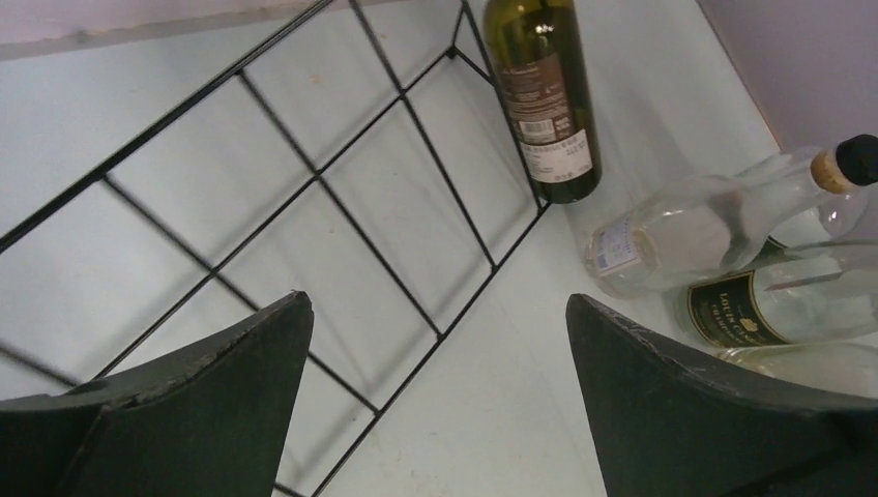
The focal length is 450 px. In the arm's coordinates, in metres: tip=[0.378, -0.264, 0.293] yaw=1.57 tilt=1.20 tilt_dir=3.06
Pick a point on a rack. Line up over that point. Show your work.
Rack: at (311, 177)
Where the gripper would land: (379, 358)
Gap right in the picture ≈ -0.075 m
Gap up in the picture ≈ 0.175 m
Picture right, in the arm's axes = (cos(yaw), sin(yaw)) = (cos(1.57), sin(1.57)) = (0.001, 1.000)
Picture up, in the arm's axes = (-sin(yaw), cos(yaw)) = (-1.000, 0.001)
Move = gap right * picture right + gap up * picture up = -0.075 * (0.001, 1.000) + 0.175 * (-1.000, 0.001) = (-0.175, -0.075) m
Goal = tip + move = (0.378, -0.264) + (-0.175, -0.075) = (0.203, -0.339) m
Distance to move = sqrt((-0.175)^2 + (-0.075)^2) = 0.190 m
Already lined up (within 0.02 m)? 0.190 >= 0.02, so no
